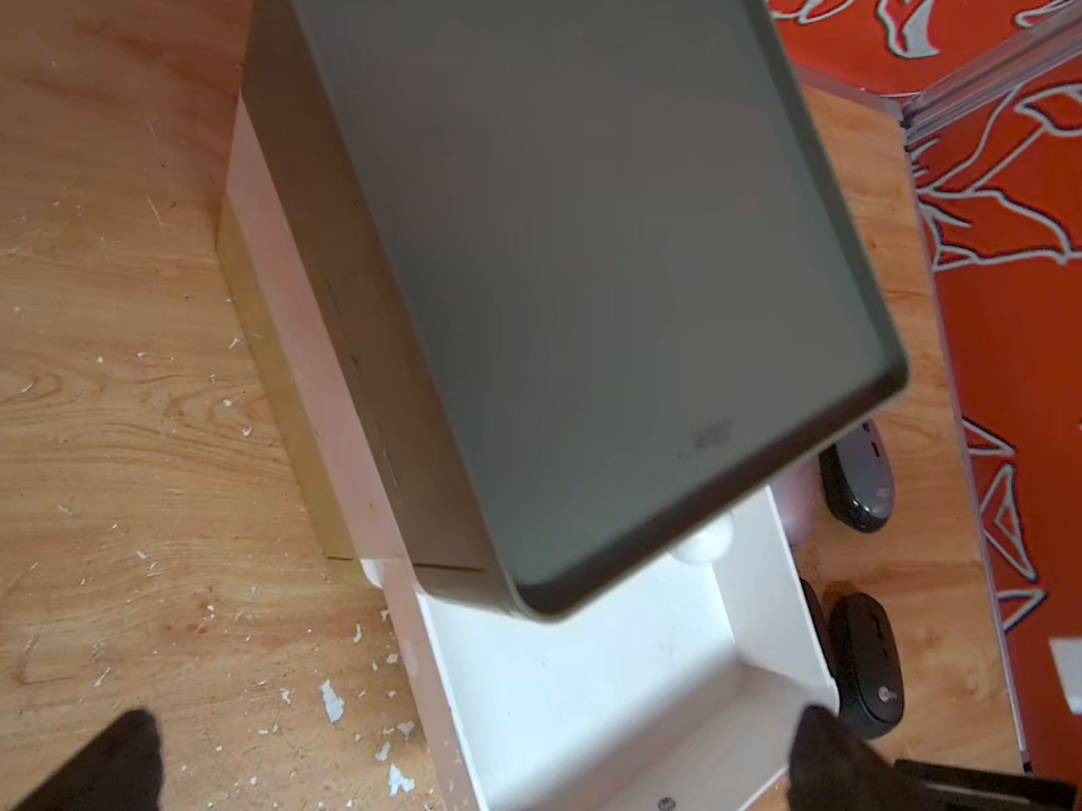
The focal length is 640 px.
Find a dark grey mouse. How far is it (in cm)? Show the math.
Position in the image: (858, 472)
Opposite edges: (822, 487), (891, 471)
Span in pixels = sqrt((891 - 822)^2 + (487 - 471)^2) = 71 px
Actual span ≈ 6.2 cm
Depth = focal length * actual span / span in pixels = 640 * 6.2 / 71 = 55.9 cm
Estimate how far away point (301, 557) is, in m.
0.347
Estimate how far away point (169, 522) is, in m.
0.324
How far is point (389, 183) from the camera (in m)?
0.174
